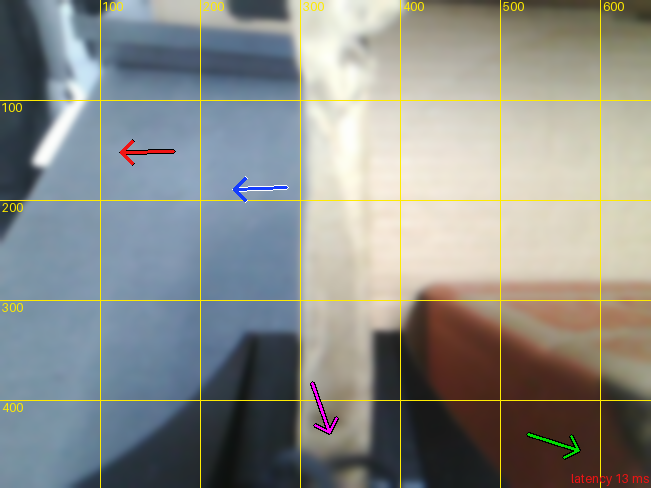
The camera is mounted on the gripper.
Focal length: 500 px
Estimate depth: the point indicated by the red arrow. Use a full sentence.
The range from the camera to the point indicated by the red arrow is 70.5cm.
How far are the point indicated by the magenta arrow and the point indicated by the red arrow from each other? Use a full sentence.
The segment joining the point indicated by the magenta arrow and the point indicated by the red arrow has a length of 69.9cm.
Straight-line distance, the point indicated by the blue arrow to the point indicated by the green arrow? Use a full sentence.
distance from the point indicated by the blue arrow to the point indicated by the green arrow is roughly 58.1cm
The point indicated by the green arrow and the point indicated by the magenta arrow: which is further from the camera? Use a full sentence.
Depth comparison of the point indicated by the green arrow and the point indicated by the magenta arrow: the farther is the point indicated by the green arrow.
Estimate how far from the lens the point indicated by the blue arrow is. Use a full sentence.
The depth of the point indicated by the blue arrow is 66.8cm.
